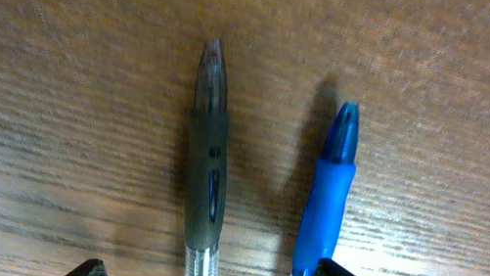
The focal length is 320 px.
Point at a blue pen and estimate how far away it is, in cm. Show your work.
Location: (334, 172)
Opposite edges: (302, 218), (339, 226)
Apparent size = sqrt((339 - 302)^2 + (226 - 218)^2) = 38 px
True size ≈ 1.1 cm
Distance = focal length * true size / apparent size = 320 * 1.1 / 38 = 9.3 cm
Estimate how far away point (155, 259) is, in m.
0.10
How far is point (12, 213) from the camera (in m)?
0.10
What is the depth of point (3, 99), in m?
0.09
